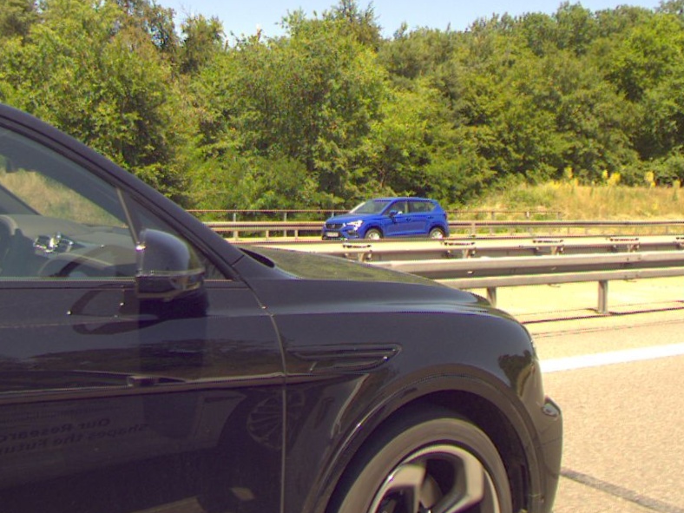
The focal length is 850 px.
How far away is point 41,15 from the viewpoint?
1566 inches

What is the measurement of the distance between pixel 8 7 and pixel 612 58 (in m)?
55.3

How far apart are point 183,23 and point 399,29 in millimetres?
20053

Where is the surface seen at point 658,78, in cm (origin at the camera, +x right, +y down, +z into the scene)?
(2544, -1421, 7471)

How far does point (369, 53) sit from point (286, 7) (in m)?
10.9

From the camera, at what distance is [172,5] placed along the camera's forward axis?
71.5 m

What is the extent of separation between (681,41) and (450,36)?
2620 cm

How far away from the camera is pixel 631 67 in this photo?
256 feet

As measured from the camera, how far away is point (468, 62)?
6816 centimetres

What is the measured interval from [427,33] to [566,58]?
10442 millimetres

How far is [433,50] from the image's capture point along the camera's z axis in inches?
2625

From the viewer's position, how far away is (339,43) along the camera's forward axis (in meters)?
55.0

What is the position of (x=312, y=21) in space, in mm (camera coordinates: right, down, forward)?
(-1939, -14426, 54058)

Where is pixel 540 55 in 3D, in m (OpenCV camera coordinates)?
(15.15, -15.14, 69.31)

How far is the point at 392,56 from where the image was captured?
67671mm

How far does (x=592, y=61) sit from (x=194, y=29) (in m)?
34.0

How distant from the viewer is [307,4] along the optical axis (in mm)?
53362

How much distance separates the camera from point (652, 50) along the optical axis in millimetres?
77520
